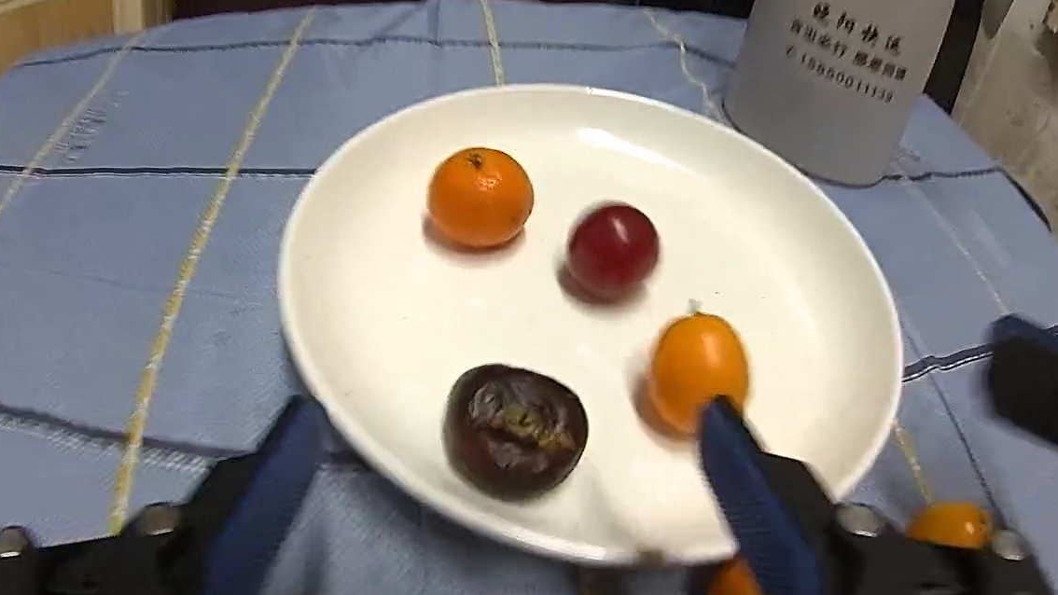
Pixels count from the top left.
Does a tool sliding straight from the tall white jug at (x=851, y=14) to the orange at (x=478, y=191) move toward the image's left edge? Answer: yes
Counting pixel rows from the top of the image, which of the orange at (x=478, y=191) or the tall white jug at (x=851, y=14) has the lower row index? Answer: the tall white jug
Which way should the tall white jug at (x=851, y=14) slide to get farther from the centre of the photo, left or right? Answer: right
